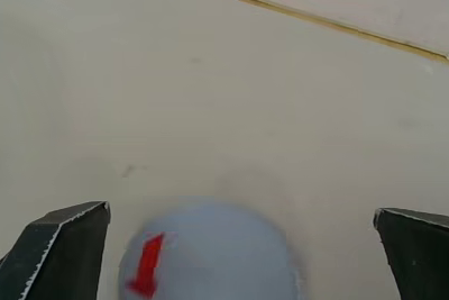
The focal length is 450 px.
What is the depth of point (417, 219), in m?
0.085
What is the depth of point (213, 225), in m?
0.138
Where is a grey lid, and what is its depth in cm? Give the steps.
Position in the image: (212, 291)
Opposite edges: (119, 293), (301, 293)
Size in the image = 301 - 119 = 182 px
Physical size ~ 5.1 cm
Depth = focal length * physical size / size in the image = 450 * 5.1 / 182 = 12.6 cm
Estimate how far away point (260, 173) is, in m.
0.152
